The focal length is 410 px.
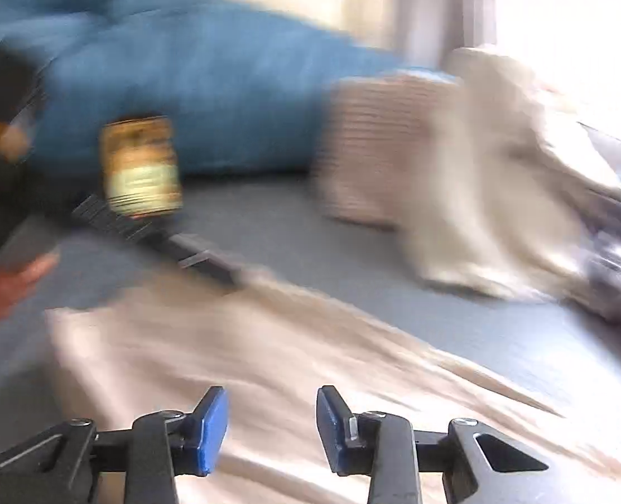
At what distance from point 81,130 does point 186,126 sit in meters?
0.15

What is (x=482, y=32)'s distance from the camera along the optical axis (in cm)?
134.2

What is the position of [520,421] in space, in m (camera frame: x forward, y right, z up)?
(0.242, 0.146, -0.110)

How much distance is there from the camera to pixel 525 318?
0.39 meters

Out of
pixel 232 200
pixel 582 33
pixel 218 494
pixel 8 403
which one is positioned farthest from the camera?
pixel 582 33

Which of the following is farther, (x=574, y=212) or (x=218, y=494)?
(x=574, y=212)

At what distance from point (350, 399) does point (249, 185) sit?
45.5cm

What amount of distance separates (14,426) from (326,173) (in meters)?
0.51

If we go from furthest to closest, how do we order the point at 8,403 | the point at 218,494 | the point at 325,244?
the point at 325,244 → the point at 8,403 → the point at 218,494

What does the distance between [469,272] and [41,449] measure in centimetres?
43.2

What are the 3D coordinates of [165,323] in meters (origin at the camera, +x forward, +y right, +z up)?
(0.312, -0.114, -0.055)

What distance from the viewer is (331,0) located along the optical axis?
48.17 inches

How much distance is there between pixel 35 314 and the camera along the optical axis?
342 mm

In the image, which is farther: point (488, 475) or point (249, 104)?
point (249, 104)

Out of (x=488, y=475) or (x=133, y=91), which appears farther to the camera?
(x=133, y=91)

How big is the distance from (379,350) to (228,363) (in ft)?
0.36

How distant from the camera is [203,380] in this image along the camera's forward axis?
263 millimetres

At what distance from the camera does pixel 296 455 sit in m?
0.21

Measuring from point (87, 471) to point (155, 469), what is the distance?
0.02 m

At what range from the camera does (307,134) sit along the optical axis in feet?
2.09

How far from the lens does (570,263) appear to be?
45.1cm

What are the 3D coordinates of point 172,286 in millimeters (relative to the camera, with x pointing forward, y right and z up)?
(344, -118, -29)

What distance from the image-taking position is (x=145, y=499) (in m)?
0.06
